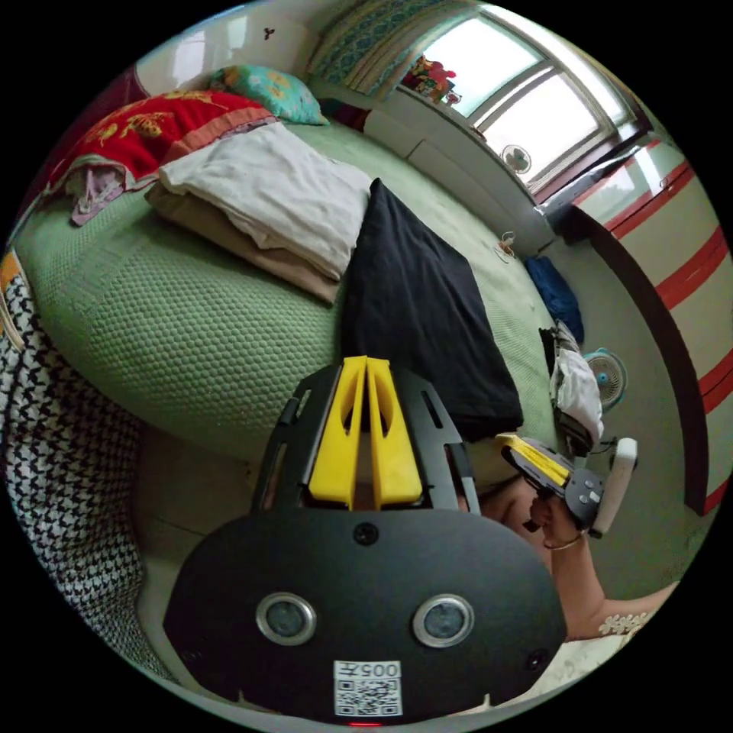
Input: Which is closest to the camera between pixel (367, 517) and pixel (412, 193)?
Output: pixel (367, 517)
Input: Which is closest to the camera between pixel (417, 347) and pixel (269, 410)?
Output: pixel (269, 410)
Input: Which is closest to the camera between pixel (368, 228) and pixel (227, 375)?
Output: pixel (227, 375)
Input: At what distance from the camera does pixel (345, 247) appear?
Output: approximately 26.0 centimeters
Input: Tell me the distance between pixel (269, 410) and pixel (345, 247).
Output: approximately 22.5 centimeters
